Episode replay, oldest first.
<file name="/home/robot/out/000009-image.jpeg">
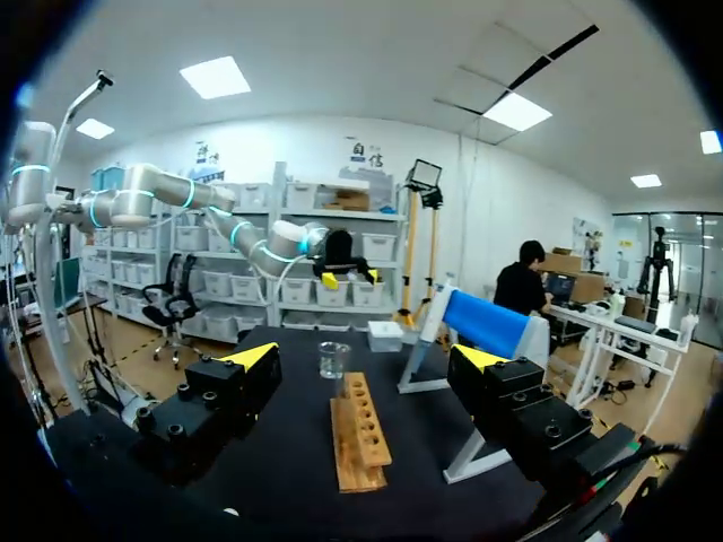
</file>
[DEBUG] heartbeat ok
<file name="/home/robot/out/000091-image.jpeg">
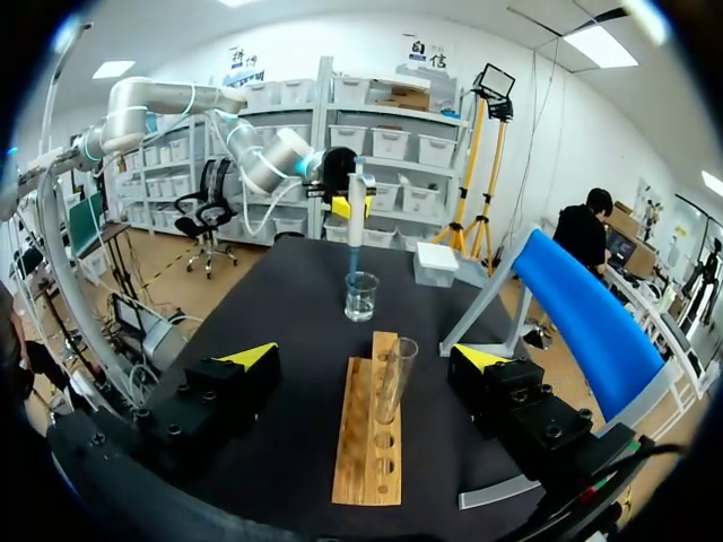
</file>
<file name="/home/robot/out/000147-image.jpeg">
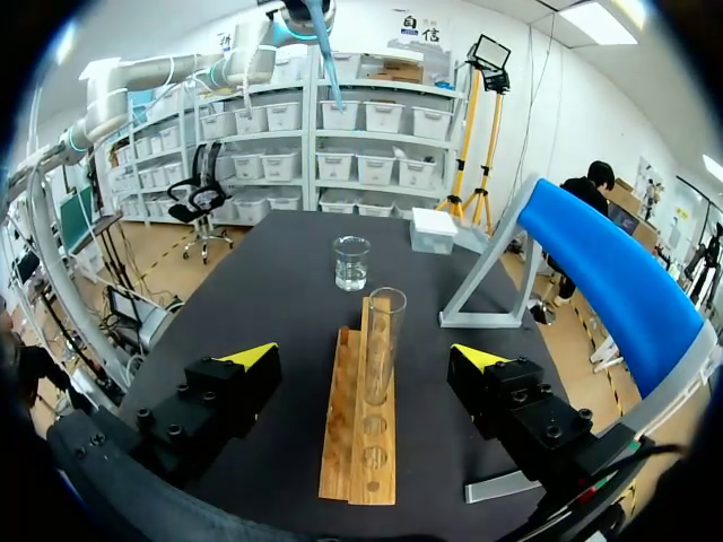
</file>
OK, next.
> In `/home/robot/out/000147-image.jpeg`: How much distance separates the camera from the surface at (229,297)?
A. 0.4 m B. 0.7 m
A. 0.4 m
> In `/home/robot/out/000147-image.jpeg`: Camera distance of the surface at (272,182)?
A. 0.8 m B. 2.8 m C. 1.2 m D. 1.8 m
D. 1.8 m
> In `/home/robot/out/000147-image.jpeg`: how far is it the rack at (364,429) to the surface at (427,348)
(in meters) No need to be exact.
0.2 m
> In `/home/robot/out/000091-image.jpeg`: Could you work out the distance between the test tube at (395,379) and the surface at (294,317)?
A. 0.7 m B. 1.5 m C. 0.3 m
C. 0.3 m
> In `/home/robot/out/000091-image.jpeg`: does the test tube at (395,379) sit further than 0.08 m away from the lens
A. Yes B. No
A. Yes
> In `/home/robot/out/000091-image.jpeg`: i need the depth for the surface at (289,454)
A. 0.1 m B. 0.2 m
B. 0.2 m
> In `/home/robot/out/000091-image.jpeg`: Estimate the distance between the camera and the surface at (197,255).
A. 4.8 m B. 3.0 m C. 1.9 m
C. 1.9 m
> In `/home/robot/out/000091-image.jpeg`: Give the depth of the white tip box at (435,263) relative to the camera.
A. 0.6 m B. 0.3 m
A. 0.6 m
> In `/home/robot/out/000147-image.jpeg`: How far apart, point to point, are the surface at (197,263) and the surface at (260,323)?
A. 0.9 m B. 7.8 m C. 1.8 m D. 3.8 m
C. 1.8 m
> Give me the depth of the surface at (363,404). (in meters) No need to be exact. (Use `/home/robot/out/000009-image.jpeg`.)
0.4 m
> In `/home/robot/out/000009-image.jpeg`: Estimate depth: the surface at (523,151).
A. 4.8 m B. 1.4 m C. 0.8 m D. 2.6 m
D. 2.6 m
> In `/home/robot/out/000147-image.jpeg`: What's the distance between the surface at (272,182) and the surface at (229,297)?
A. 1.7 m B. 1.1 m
A. 1.7 m
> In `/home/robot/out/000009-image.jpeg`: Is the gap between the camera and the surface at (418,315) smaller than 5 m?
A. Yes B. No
A. Yes
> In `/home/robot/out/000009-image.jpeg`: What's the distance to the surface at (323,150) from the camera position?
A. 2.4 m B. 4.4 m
A. 2.4 m
